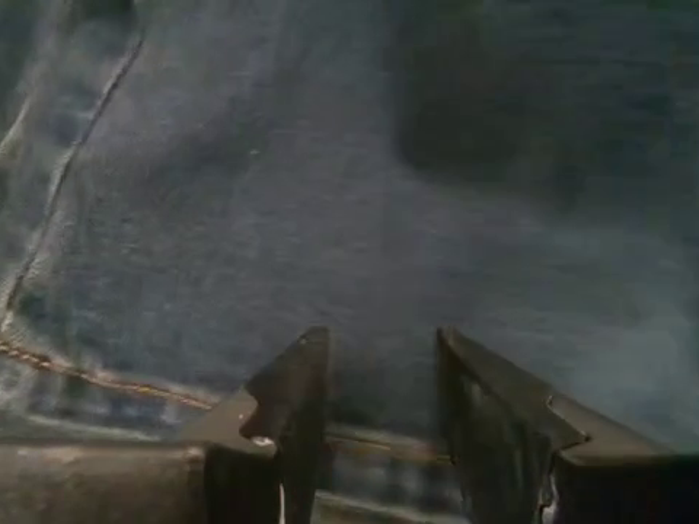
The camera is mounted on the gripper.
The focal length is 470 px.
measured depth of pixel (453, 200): 14 cm
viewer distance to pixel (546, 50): 15 cm
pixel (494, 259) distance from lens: 13 cm
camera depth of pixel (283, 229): 14 cm
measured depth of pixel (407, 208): 14 cm
